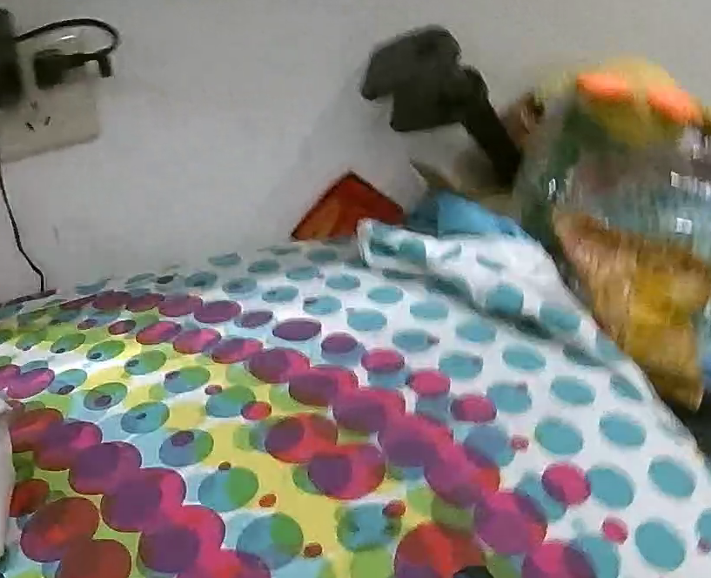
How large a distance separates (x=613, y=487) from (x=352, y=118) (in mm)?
326

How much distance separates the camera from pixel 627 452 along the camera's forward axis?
213 mm

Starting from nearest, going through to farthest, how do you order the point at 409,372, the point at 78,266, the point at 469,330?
the point at 409,372, the point at 469,330, the point at 78,266

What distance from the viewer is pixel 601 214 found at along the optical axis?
376 millimetres

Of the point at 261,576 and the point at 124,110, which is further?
the point at 124,110

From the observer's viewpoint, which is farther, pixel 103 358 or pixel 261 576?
pixel 103 358

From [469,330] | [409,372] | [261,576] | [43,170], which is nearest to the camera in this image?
[261,576]

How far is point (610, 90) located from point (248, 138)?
27.6 cm

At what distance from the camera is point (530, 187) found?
1.297ft

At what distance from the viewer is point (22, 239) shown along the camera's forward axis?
0.354 meters

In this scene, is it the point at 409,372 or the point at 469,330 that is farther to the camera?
the point at 469,330

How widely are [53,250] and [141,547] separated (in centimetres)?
28.5

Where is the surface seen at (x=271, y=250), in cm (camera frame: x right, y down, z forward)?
(-6.5, -3.1, 42.1)

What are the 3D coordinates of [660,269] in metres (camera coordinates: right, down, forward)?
(0.182, -0.022, 0.282)

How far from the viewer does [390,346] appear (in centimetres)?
29.0

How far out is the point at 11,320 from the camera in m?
0.336

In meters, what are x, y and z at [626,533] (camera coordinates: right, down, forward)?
(0.110, 0.083, 0.172)

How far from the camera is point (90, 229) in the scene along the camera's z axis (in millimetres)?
374

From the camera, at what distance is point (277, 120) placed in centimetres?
39.9

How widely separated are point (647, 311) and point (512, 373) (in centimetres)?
9.9

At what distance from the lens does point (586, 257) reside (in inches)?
11.87

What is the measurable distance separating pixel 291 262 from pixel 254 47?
168mm

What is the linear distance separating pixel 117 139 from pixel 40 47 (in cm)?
9.3
